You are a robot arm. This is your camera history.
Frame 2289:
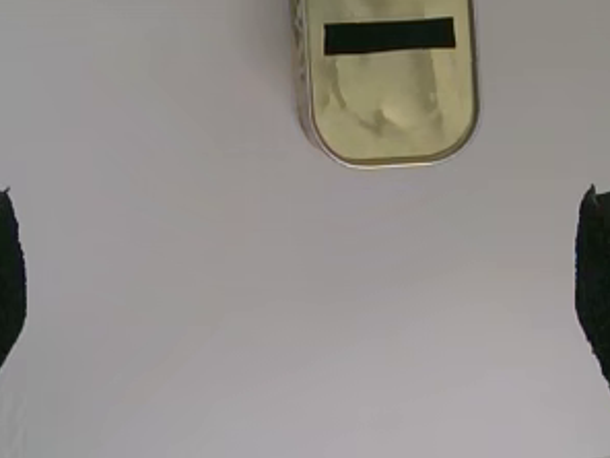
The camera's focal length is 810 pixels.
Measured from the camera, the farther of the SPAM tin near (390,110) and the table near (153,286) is the table.
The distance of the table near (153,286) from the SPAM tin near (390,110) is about 11.0cm.
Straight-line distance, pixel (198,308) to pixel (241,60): 9.1cm.
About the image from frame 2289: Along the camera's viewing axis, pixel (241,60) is 29.1cm out.
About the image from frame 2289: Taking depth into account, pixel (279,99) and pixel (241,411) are 11.6cm apart.
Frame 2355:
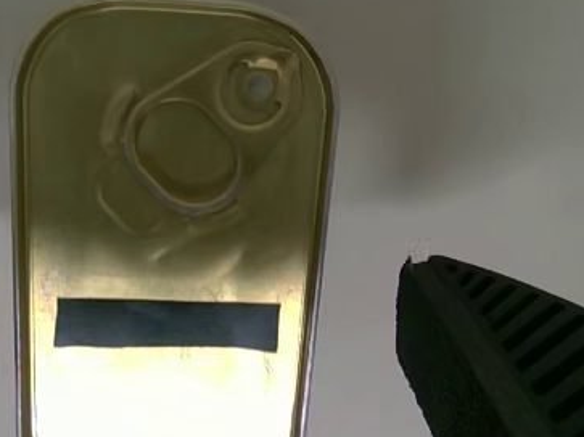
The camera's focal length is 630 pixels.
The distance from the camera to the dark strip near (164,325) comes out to 12.0cm.
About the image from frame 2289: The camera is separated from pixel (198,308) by 30.2cm.
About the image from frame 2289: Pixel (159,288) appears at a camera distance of 30.0cm.
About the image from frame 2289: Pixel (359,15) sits 25.0cm from the camera.
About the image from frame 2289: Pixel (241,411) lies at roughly 31.0cm from the camera.
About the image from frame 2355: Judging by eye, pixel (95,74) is 10.7cm from the camera.
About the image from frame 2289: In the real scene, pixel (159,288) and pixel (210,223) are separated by 2.9cm, point to point.
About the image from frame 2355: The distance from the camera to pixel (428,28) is 15.7cm.
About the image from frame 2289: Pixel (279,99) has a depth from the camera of 29.5cm.
